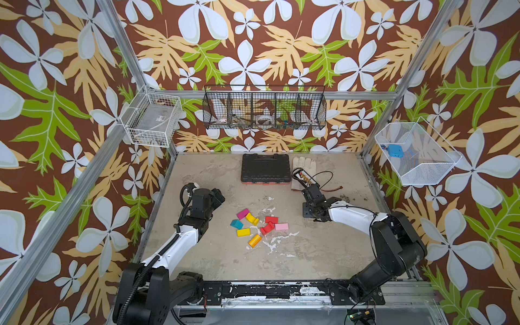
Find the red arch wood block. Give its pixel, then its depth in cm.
(263, 231), 89.4 cm
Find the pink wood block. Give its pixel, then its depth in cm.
(278, 226), 92.1 cm
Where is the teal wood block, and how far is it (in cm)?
(236, 223), 91.3 cm
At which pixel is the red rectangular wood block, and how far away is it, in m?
(268, 219), 0.954 m
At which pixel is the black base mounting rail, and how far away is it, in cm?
(215, 291), 75.8 cm
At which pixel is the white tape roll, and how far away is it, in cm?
(260, 119), 99.8 cm
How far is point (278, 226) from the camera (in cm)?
92.2
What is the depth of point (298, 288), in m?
0.77
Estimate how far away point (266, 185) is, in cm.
107.5
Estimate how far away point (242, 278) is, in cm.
80.4
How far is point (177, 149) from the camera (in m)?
1.24
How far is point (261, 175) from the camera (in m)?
1.05
